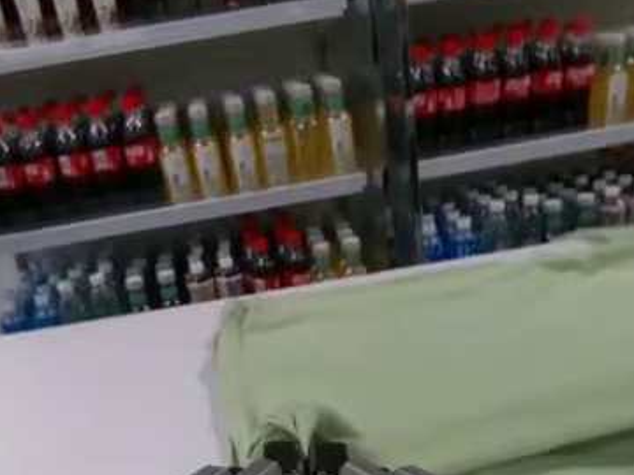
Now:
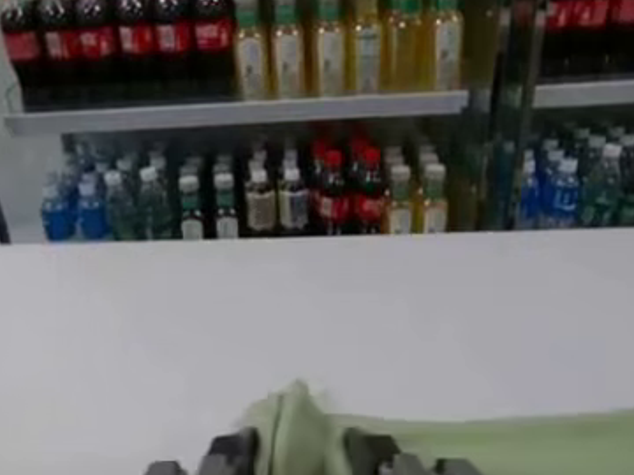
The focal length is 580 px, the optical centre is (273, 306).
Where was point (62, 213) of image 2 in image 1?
[20, 325]
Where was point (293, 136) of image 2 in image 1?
[225, 229]
